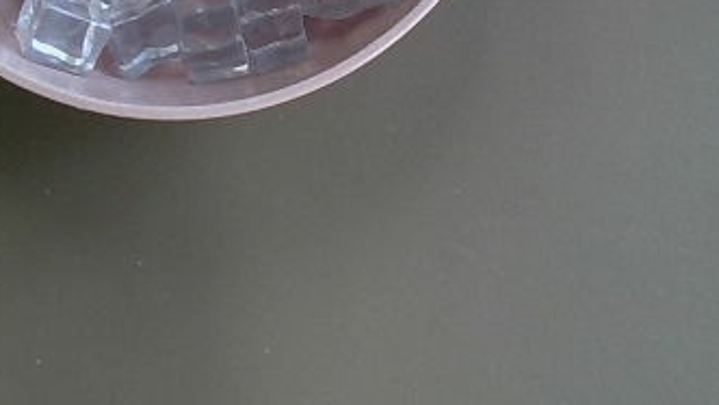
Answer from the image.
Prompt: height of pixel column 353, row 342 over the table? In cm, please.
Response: 0.0 cm.

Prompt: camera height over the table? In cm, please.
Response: 36.9 cm.

